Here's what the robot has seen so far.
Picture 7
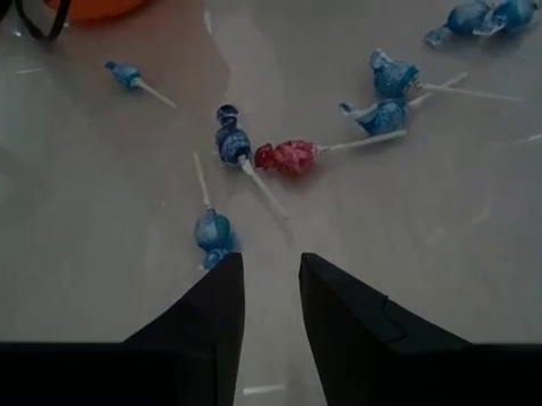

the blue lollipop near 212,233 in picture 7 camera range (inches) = 7.1
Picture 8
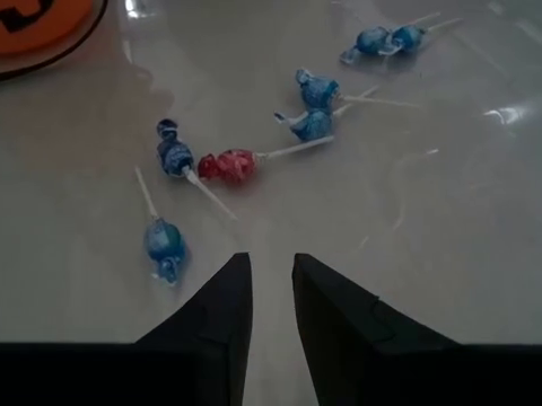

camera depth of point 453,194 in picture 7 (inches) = 7.4
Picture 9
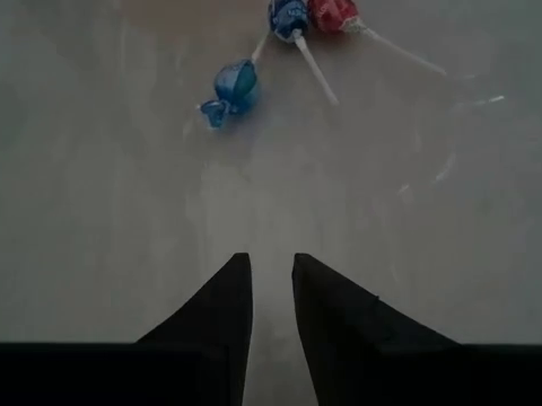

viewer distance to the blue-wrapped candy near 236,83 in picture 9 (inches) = 6.3
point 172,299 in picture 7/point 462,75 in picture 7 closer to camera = point 172,299 in picture 7
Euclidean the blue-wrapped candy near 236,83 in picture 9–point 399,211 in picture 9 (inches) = 3.4
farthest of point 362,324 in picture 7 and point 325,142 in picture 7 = point 325,142 in picture 7
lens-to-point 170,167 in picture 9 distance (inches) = 6.4
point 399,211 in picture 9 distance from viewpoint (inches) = 5.6
